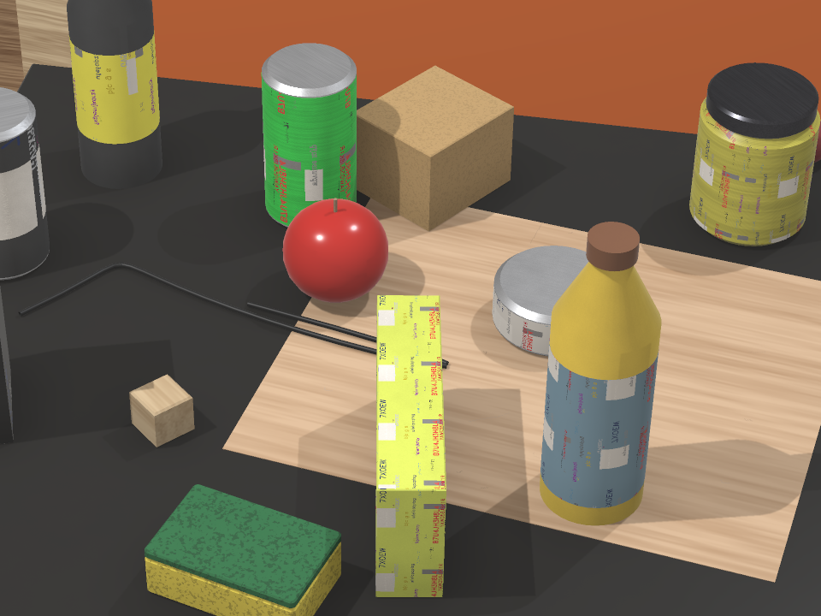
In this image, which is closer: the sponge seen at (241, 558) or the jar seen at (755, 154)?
Measured from the camera, the closer of the sponge seen at (241, 558) and the jar seen at (755, 154) is the sponge.

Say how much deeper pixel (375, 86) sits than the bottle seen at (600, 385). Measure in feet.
Depth-wise, pixel (375, 86) exceeds the bottle seen at (600, 385) by 1.9 ft.

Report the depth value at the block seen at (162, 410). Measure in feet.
From where the picture was taken, the block seen at (162, 410) is about 4.7 ft away.

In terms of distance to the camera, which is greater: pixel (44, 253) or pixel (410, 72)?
Of pixel (44, 253) and pixel (410, 72), the one with the larger depth is pixel (410, 72).

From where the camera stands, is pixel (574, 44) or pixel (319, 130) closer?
The nearer to the camera, of pixel (574, 44) and pixel (319, 130), is pixel (319, 130).

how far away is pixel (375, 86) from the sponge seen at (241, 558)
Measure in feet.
The distance from the sponge seen at (241, 558) to pixel (375, 86) is 2.2 ft.

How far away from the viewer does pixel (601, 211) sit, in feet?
In camera coordinates, pixel (601, 211) has a depth of 5.4 ft.

